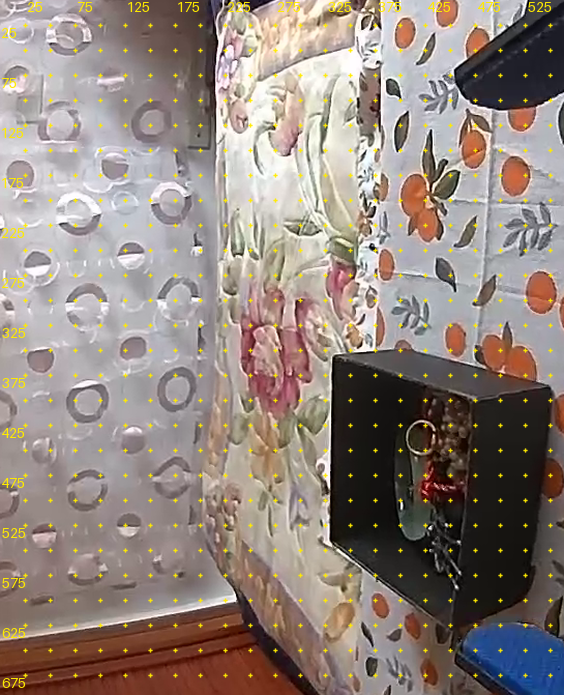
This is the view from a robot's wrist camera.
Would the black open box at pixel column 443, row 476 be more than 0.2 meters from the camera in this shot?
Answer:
yep
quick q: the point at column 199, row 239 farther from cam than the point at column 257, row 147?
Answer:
yep
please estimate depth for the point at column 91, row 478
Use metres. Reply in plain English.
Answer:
From the viewpoint of this photo, the point at column 91, row 478 is 2.18 meters away.
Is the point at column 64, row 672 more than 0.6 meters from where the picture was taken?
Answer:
yep
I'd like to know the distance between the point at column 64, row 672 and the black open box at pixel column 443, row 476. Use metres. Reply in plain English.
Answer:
A straight line from the point at column 64, row 672 to the black open box at pixel column 443, row 476 would be 1.25 meters long.
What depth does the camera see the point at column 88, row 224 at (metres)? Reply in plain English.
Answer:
Seen from the camera, the point at column 88, row 224 lies at a depth of 2.04 meters.
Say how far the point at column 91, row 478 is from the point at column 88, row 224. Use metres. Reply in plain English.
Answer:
The point at column 88, row 224 lies at a distance from the point at column 91, row 478 of about 0.89 meters.
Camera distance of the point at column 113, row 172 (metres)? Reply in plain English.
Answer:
The estimated depth of the point at column 113, row 172 from the camera is 2.05 meters.
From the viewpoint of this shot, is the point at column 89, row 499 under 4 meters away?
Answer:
yep
